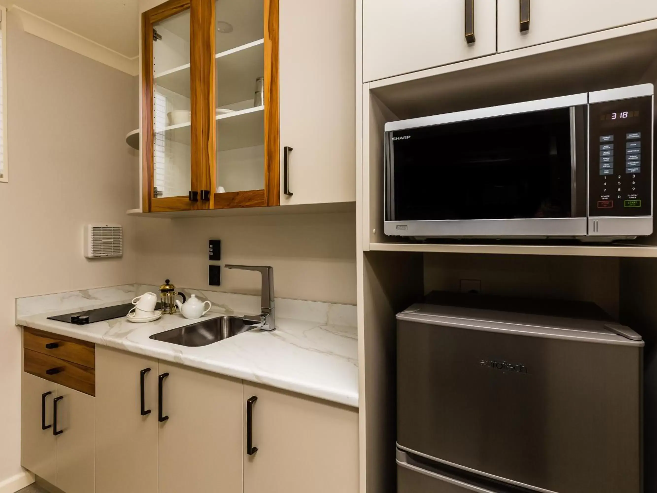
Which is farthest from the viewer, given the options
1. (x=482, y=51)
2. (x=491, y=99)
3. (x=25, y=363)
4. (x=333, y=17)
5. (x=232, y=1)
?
(x=25, y=363)

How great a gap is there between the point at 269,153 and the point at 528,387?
3.60 feet

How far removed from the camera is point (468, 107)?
1.05 metres

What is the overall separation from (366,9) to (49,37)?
1959mm

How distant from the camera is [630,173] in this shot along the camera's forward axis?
2.26ft

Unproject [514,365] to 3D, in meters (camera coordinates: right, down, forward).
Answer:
(0.42, 0.27, 0.79)

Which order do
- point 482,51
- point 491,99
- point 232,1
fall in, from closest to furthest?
point 482,51 < point 491,99 < point 232,1

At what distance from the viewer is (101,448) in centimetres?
145

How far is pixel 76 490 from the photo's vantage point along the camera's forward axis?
154cm

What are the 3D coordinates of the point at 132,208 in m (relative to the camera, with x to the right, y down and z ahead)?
(-1.33, -0.25, 2.30)

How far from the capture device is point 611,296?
1.10 m

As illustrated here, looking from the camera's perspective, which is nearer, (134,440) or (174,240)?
(134,440)

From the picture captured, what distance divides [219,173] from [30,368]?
1431 mm

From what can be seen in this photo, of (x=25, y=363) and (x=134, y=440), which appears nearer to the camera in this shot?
(x=134, y=440)

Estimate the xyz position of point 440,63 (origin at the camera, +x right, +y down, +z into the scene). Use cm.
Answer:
(27, -44, 83)

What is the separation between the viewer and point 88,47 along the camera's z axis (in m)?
2.02

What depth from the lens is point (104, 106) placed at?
6.97ft

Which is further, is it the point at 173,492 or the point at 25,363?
the point at 25,363

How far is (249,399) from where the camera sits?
3.50ft

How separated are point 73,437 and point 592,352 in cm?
200

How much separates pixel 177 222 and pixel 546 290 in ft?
6.52

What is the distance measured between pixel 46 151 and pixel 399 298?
205cm

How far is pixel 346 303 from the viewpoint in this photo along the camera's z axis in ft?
5.24
